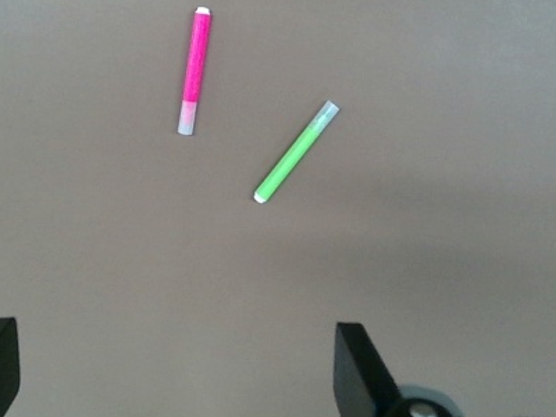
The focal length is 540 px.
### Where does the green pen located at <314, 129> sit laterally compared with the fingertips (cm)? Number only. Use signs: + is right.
11.7

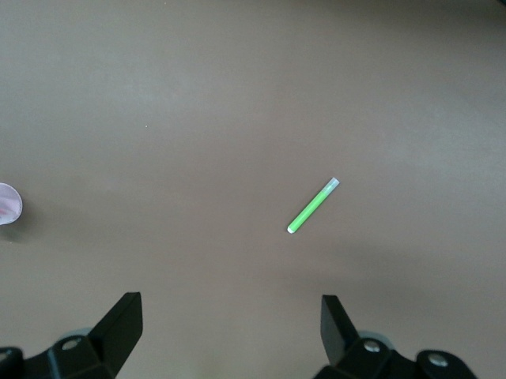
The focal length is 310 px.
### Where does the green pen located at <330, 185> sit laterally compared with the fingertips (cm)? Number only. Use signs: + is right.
15.5

